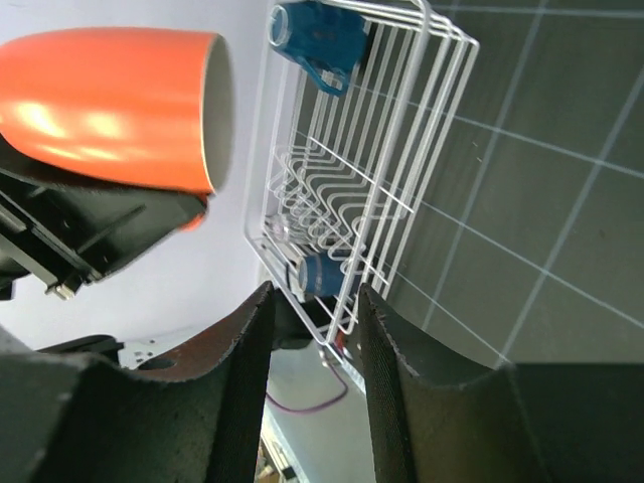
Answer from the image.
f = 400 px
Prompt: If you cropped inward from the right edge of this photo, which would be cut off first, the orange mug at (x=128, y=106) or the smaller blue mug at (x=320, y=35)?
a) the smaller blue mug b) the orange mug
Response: a

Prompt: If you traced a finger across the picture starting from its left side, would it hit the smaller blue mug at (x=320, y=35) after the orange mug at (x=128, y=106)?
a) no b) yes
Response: b

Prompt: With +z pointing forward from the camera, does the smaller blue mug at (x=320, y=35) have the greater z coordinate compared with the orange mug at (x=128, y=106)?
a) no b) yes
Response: b

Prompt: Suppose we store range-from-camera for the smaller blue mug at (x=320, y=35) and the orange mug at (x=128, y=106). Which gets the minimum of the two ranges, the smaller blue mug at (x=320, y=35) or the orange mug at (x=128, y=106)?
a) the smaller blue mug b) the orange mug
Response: b

